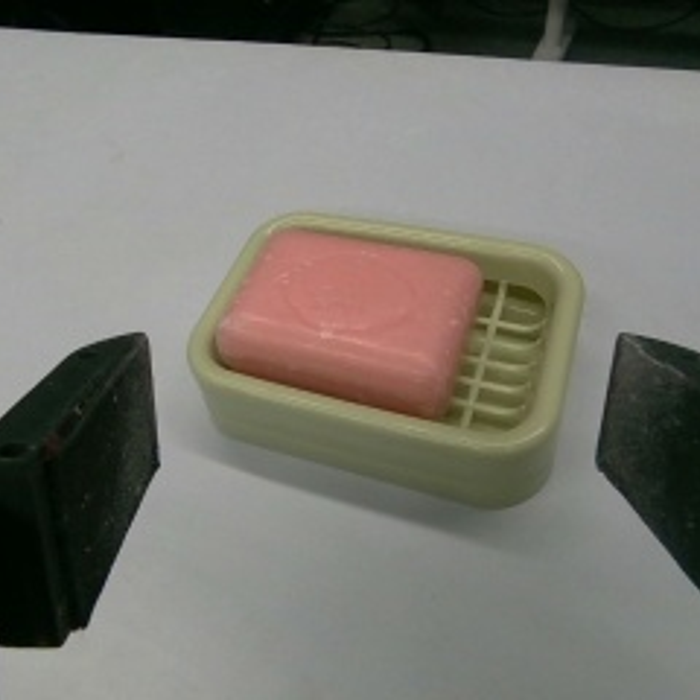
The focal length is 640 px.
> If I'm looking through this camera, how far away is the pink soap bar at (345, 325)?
19.5 centimetres
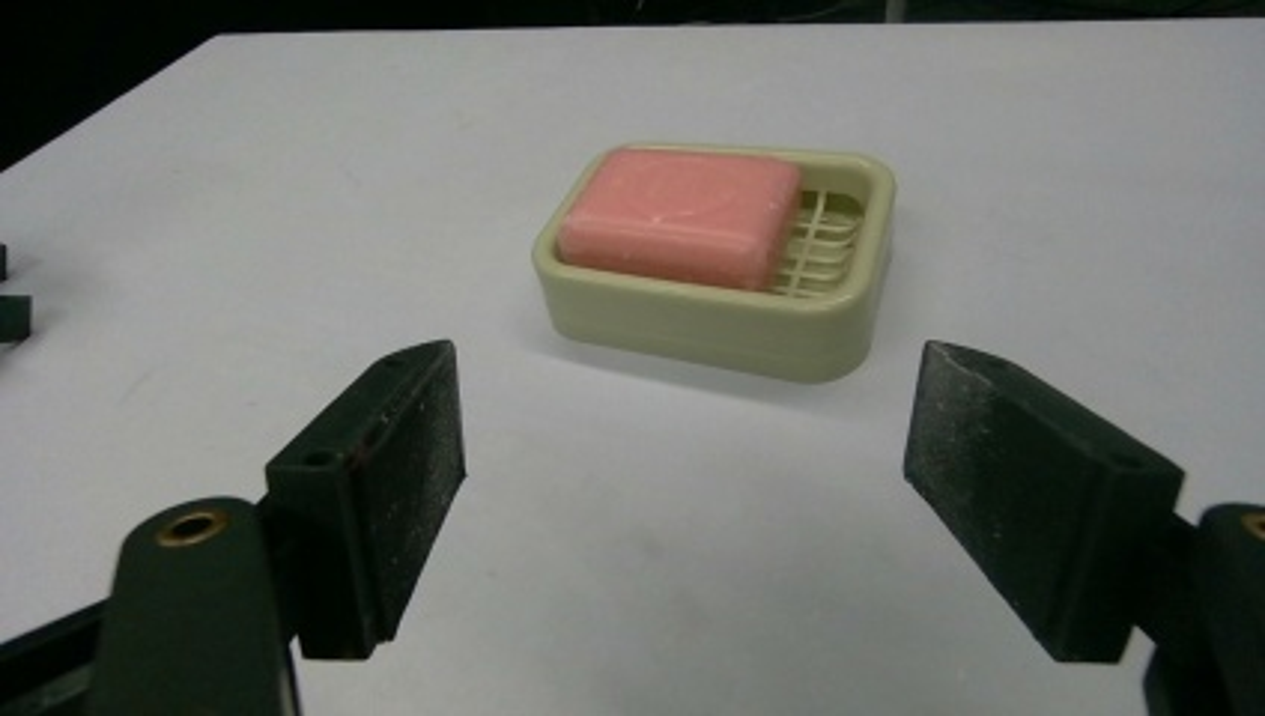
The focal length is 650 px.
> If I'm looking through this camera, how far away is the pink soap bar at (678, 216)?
21.9 centimetres
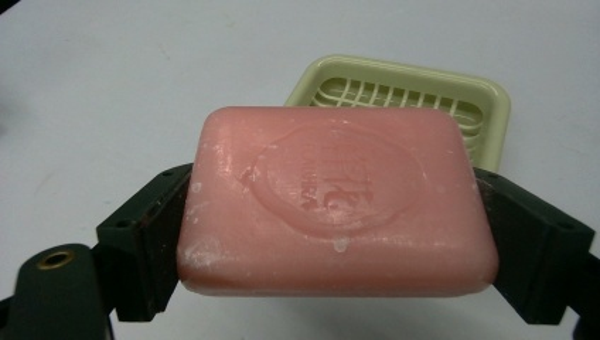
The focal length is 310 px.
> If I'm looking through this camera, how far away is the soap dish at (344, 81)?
21.5 centimetres
